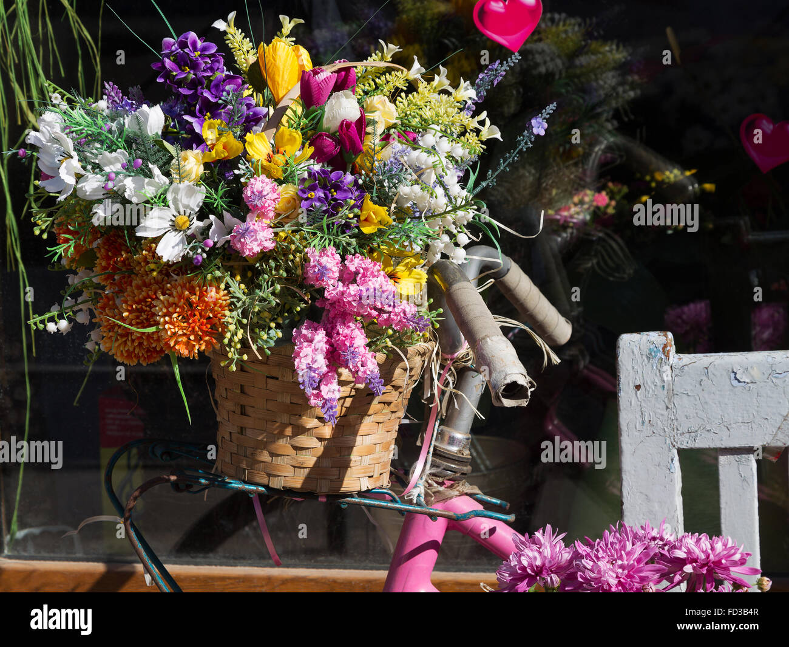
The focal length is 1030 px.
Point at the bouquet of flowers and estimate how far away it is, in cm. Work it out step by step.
Position in the image: (263, 205)
Opposite edges: (34, 229), (544, 130)
Apparent span = √((544 − 34)² + (229 − 130)²) = 520 px
Real span ≈ 49.9 cm
Distance from the camera = focal length × real span ÷ apparent span = 1030 × 49.9 ÷ 520 = 98.8 cm
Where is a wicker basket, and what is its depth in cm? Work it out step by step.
Position in the image: (298, 431)
Opposite edges: (220, 428), (399, 422)
Apparent span = √((399 − 220)² + (428 − 422)²) = 179 px
Real span ≈ 18.2 cm
Distance from the camera = focal length × real span ÷ apparent span = 1030 × 18.2 ÷ 179 = 104.7 cm
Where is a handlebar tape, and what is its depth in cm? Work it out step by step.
Position in the image: (535, 307)
Opposite edges: (505, 274), (565, 343)
Apparent span = √((565 − 505)² + (343 − 274)²) = 91 px
Real span ≈ 10.8 cm
Distance from the camera = focal length × real span ÷ apparent span = 1030 × 10.8 ÷ 91 = 122.2 cm
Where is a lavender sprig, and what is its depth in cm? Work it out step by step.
Position in the image: (519, 146)
Opposite edges: (476, 194), (555, 103)
Apparent span = √((555 − 476)² + (194 − 103)²) = 121 px
Real span ≈ 12.7 cm
Distance from the camera = focal length × real span ÷ apparent span = 1030 × 12.7 ÷ 121 = 108.1 cm
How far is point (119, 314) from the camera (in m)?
1.00
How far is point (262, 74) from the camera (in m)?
1.01
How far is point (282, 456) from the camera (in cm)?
102.8
